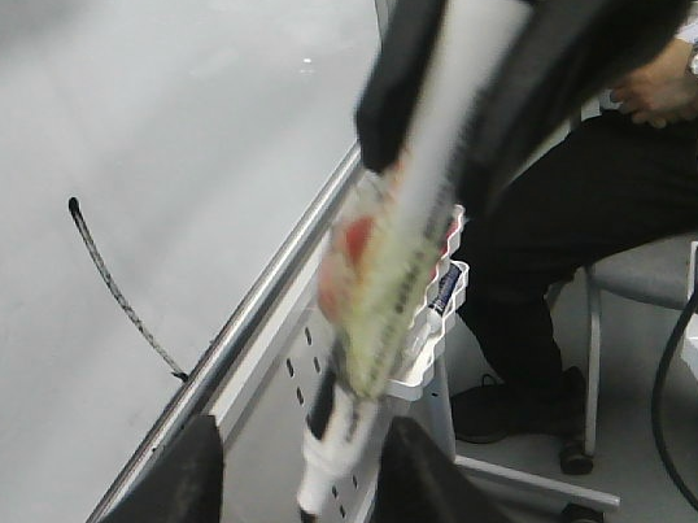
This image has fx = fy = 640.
The stroke at <126, 299> is located 0.260 m from the end effector's fingertips.
In its own frame, the gripper should go toward the marker pen at <373, 306> by 0.014 m right and 0.023 m up.
For the fingertips to be even with the marker pen at <373, 306>, the arm must advance 0.017 m.
